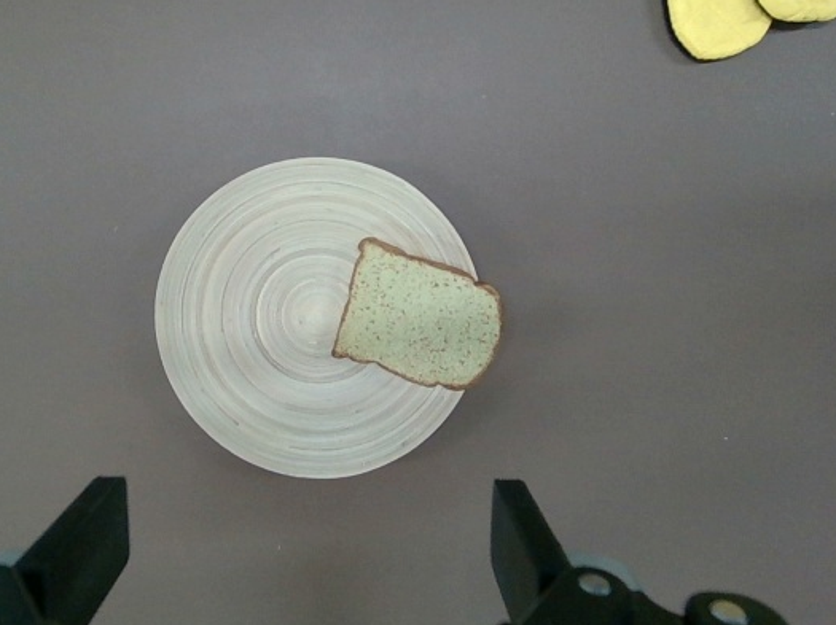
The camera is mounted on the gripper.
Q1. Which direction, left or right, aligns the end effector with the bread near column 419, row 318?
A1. right

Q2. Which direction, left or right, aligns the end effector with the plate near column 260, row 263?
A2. left

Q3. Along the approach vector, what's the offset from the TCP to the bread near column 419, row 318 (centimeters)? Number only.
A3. 38.7

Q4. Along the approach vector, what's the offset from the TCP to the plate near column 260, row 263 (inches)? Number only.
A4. 16.7

